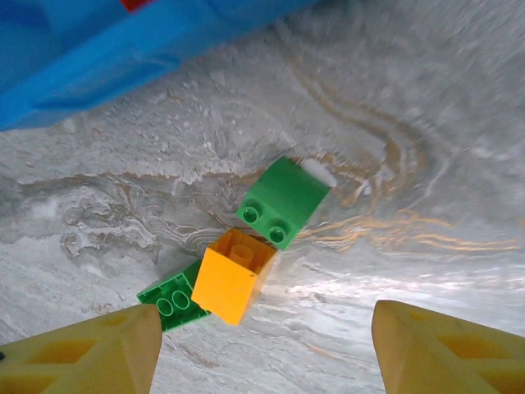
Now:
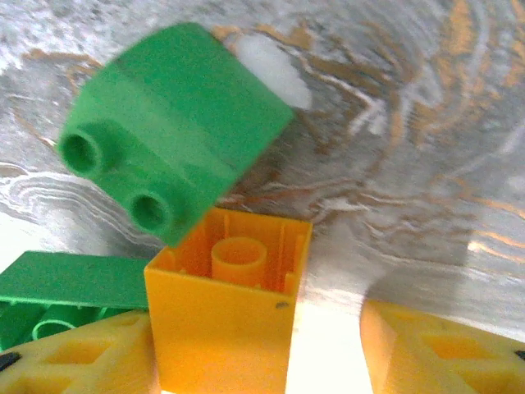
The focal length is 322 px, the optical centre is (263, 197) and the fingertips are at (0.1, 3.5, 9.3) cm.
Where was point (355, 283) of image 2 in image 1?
[373, 269]
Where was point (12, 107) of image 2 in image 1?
[194, 198]
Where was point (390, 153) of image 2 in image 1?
[375, 202]
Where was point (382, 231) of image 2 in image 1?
[381, 240]
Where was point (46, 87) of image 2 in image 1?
[212, 188]
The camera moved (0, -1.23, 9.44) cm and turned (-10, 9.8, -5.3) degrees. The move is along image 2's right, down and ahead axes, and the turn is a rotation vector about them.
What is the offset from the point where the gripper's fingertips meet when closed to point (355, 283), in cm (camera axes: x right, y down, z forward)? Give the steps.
Match in image 1: (373, 269)
Lens distortion: small
Corrected for the turn = (373, 269) rotated by (10, -9.8, 5.3) degrees = (308, 217)
Disparity in y = 217 - 283 = -66 px
Pixels from centre = 217 - 197 = 20 px
Depth = (focal length * move down - pixels from centre * move ahead) / disparity = (322 * (-1.23) - 20 * 9.44) / (-66) = (-396.06 - 188.8) / (-66) = -584.86 / (-66) = 8.9 cm
Right of the camera = (x - centre x) * depth / focal length = (355 - 263) * 8.9 / 322 = 2.5 cm
Down from the camera = (y - centre y) * depth / focal length = (283 - 197) * 8.9 / 322 = 2.4 cm
From the fingertips = (right, down, depth) - fingertips = (2.5, 2.4, 8.9) - (0.1, 3.5, 9.3) = (2.4, -1.1, -0.4) cm
Between the fingers? maybe
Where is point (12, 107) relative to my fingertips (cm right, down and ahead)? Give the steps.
Match in image 1: (194, 198)
Lens distortion: small
Corrected for the turn = (194, 198) rotated by (10, -9.8, 5.3) degrees = (135, 130)
Disparity in x = 135 - 12 = 123 px
Pixels from centre = 135 - 263 = -128 px
Depth = (focal length * move right - pixels from centre * move ahead) / disparity = (322 * 0 - (-128) * 9.44) / 123 = (0 - (-1208.32)) / 123 = 1208.32 / 123 = 9.8 cm
Right of the camera = (x - centre x) * depth / focal length = (12 - 263) * 9.8 / 322 = -7.6 cm
Down from the camera = (y - centre y) * depth / focal length = (107 - 197) * 9.8 / 322 = -2.7 cm
From the fingertips = (right, down, depth) - fingertips = (-7.6, -2.7, 9.8) - (0.1, 3.5, 9.3) = (-7.7, -6.2, 0.5) cm
Between the fingers? no
